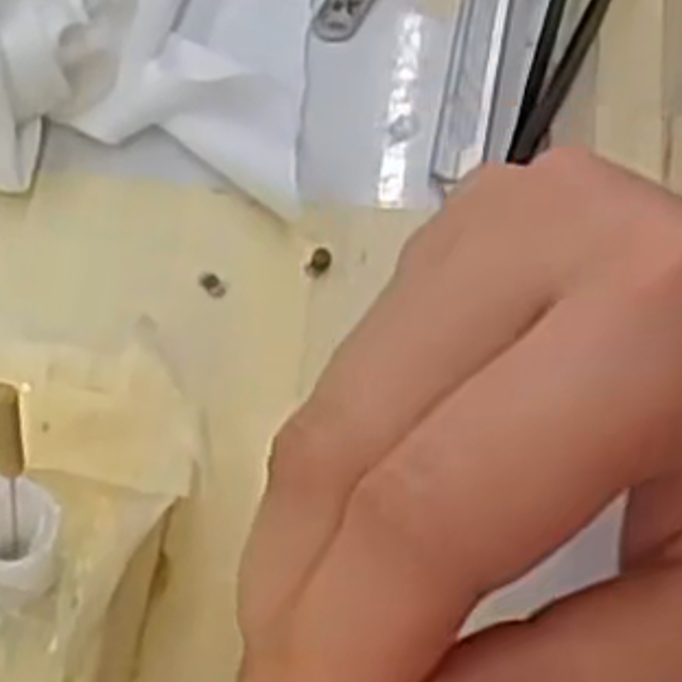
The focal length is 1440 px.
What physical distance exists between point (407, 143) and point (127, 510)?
0.118 m

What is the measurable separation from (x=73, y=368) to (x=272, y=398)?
4.8cm

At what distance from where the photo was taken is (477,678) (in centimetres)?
17.3

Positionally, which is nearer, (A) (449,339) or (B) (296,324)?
(A) (449,339)

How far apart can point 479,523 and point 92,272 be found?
0.145m

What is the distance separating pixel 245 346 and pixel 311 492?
0.357ft

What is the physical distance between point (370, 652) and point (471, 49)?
0.184 metres

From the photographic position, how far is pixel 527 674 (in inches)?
6.85

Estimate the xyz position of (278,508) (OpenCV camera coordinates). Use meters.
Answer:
(-0.008, 0.021, 0.180)

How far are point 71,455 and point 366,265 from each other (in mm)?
86

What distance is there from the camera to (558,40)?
1.052ft

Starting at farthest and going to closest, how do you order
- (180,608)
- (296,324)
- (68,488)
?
(296,324) > (180,608) > (68,488)

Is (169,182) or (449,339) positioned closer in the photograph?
(449,339)

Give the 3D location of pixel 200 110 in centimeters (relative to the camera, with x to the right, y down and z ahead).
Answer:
(-2.9, -4.8, 30.0)

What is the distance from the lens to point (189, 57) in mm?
310

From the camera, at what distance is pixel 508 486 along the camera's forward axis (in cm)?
16.2

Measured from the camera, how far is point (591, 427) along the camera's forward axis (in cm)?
16.3

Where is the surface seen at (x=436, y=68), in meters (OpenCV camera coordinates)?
(0.021, -0.061, 0.321)

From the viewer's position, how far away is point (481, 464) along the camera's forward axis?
6.35 inches

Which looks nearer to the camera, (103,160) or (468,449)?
(468,449)

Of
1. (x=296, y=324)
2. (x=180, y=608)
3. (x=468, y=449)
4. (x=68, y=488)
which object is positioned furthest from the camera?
(x=296, y=324)

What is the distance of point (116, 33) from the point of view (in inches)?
11.96

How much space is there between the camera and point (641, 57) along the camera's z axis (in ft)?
1.051
